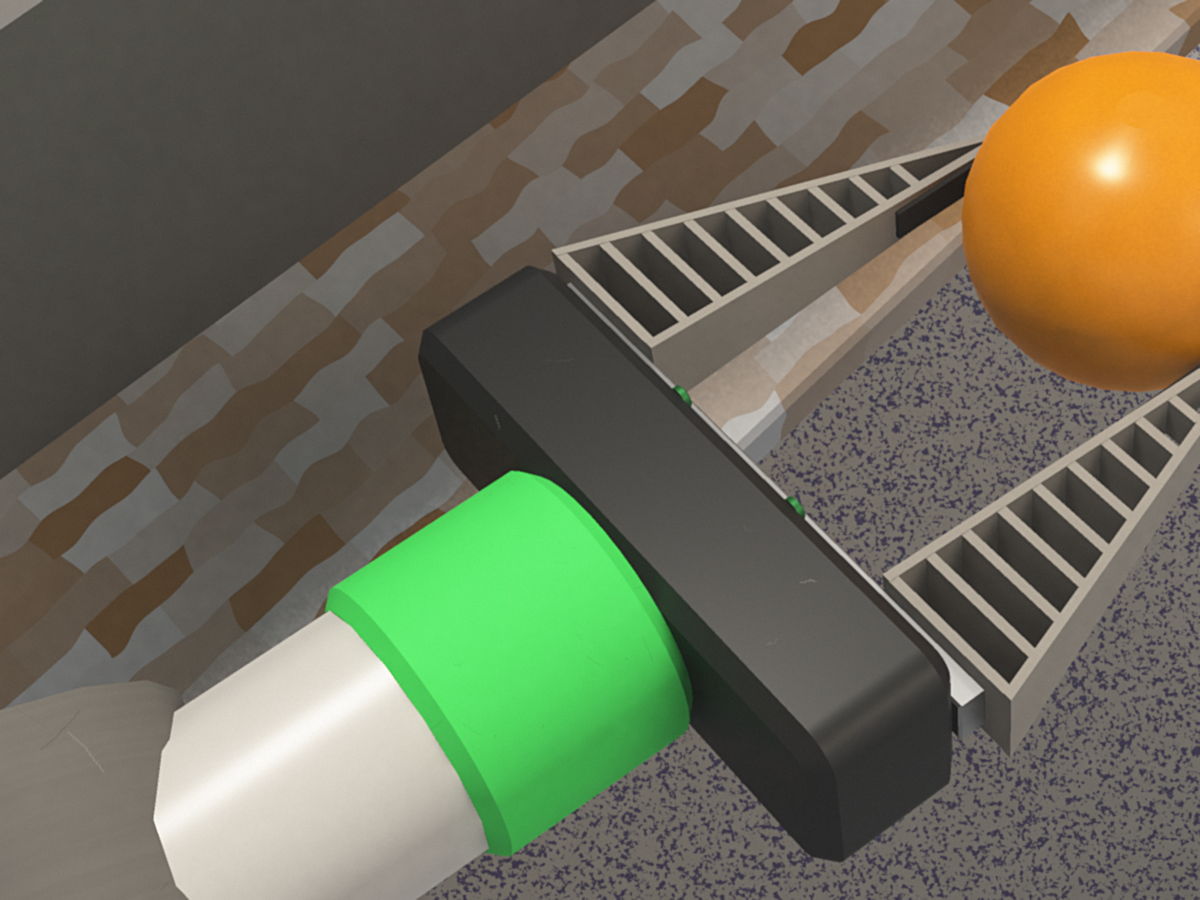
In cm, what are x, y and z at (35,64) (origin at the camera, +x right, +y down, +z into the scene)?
(-10.3, -7.0, 44.4)

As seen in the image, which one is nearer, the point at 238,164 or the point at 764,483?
the point at 764,483

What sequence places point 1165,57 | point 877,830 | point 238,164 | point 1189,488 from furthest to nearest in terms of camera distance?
point 1189,488 → point 238,164 → point 1165,57 → point 877,830

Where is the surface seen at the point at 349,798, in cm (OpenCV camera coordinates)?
(-4.2, 5.9, 41.1)

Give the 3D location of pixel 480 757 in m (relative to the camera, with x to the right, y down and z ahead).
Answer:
(-0.020, 0.052, 0.415)

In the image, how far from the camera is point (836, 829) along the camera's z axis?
0.42m

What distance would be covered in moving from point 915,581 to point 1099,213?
78 millimetres

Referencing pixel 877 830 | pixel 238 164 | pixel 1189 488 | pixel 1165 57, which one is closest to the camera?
pixel 877 830

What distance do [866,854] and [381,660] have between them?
84.1cm

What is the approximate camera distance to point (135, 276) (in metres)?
0.54

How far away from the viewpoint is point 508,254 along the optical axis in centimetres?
59.8

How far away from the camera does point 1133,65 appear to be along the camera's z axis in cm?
46.9

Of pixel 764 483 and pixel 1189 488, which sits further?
pixel 1189 488

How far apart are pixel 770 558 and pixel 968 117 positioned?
8.63 inches

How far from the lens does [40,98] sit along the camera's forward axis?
455mm

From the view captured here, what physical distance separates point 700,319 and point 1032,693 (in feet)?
0.33

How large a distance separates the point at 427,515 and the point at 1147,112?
7.98 inches

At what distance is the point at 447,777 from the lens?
0.42m

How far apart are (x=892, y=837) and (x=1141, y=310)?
31.64 inches

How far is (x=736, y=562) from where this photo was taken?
0.43 metres

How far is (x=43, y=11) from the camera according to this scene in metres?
0.43

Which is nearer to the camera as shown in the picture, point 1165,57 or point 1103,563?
point 1103,563

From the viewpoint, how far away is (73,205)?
496mm
